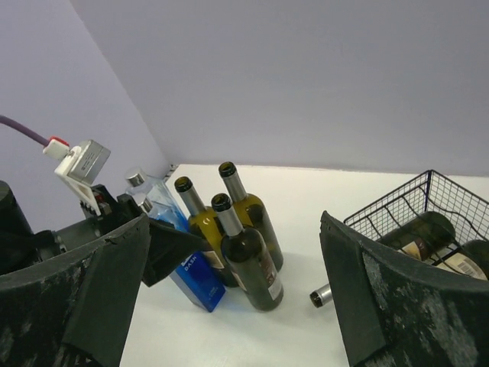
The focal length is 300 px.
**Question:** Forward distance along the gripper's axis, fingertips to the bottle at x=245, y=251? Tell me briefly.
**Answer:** The bottle at x=245, y=251: 5.7 in.

